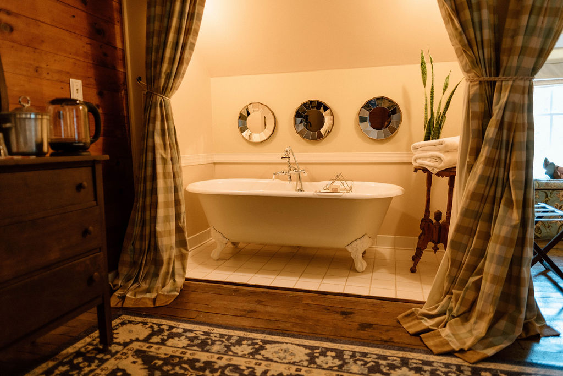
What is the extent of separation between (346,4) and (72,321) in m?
2.97

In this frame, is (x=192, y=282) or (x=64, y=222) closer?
(x=64, y=222)

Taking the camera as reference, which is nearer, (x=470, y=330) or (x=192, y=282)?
(x=470, y=330)

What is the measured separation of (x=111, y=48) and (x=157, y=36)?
393mm

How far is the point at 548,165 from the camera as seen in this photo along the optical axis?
3.68 m

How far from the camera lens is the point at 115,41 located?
8.12 ft

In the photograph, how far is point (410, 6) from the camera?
111 inches

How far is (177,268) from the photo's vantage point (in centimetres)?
240

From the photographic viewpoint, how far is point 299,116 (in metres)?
3.43

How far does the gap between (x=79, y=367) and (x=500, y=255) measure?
198 centimetres

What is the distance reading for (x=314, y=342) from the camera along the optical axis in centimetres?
175

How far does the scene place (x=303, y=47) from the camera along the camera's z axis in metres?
3.22

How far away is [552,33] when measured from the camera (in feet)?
5.34

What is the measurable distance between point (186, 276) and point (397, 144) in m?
2.15

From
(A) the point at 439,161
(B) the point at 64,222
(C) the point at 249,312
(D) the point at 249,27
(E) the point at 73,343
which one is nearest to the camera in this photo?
(B) the point at 64,222

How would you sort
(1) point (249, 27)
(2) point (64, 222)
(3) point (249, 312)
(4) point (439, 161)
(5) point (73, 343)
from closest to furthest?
(2) point (64, 222)
(5) point (73, 343)
(3) point (249, 312)
(4) point (439, 161)
(1) point (249, 27)

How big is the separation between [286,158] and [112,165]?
4.88ft

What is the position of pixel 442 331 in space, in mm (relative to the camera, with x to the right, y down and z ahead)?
(801, 712, 1741)

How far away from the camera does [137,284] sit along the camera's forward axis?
231cm

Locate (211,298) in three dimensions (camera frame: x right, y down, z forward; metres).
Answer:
(-0.45, 0.71, 2.26)

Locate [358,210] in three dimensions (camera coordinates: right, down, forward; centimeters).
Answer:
(56, 16, 252)

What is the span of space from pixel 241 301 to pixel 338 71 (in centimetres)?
226
